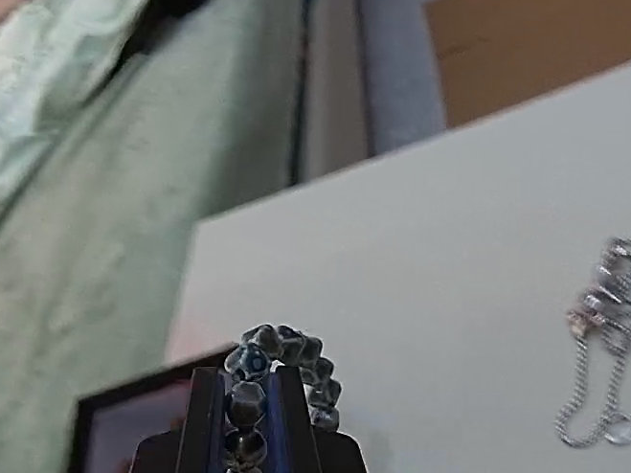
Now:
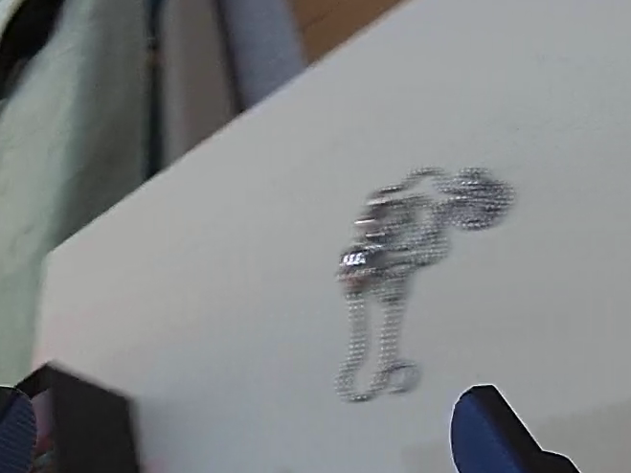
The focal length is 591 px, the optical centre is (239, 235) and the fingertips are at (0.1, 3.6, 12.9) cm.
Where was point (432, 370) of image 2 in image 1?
out of view
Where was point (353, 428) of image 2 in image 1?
[568, 471]
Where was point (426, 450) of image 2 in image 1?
out of view
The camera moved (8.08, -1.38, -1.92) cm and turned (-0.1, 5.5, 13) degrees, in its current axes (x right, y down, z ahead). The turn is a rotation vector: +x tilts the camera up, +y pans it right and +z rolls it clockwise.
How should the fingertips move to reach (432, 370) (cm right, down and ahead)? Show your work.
Match in image 1: out of view, so can't triangulate
Estimated depth ≈ 21.2 cm
Right of the camera ≈ 7.3 cm
Down from the camera ≈ 5.1 cm
From the fingertips = (right, down, depth) − fingertips = (7.3, 5.1, 21.2) − (0.1, 3.6, 12.9) = (7.2, 1.5, 8.3) cm
Is that point where the fingertips would close? no
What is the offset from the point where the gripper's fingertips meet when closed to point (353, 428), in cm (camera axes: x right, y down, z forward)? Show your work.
Match in image 1: (568, 471)
Lens distortion: too large to triangulate
Estimated depth ≈ 22.3 cm
Right of the camera ≈ 4.5 cm
Down from the camera ≈ 7.7 cm
From the fingertips = (right, down, depth) − fingertips = (4.5, 7.7, 22.3) − (0.1, 3.6, 12.9) = (4.4, 4.1, 9.4) cm
Is that point where the fingertips would close? no
